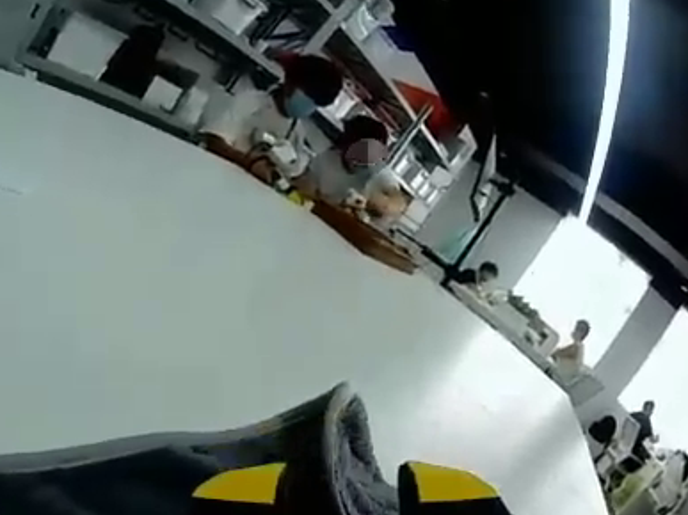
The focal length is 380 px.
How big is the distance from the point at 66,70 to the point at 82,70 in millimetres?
207

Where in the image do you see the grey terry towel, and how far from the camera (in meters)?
[120, 487], 0.090 meters

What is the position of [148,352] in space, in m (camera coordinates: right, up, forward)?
(-0.099, -0.046, 0.167)

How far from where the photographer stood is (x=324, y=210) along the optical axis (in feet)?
3.616

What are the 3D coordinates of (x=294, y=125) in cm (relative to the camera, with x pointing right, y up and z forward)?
(-20.8, 56.7, 152.4)

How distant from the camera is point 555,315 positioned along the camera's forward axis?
16.012ft

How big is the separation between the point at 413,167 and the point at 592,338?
11.906 ft

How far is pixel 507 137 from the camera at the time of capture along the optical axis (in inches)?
178.06

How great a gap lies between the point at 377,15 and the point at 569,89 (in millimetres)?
1855

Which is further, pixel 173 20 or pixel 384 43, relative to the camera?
pixel 384 43

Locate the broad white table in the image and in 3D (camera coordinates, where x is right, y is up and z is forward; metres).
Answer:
[86, 301], at (-0.137, -0.019, 0.165)

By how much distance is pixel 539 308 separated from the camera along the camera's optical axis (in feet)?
16.435

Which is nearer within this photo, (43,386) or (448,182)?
(43,386)

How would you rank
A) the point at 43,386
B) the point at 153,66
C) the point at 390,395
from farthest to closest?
the point at 153,66 → the point at 390,395 → the point at 43,386

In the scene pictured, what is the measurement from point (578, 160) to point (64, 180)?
15.817 ft

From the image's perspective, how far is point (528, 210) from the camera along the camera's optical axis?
540.3 cm

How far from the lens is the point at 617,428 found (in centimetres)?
392.2

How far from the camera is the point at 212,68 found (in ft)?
7.815

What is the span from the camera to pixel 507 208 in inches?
218.90
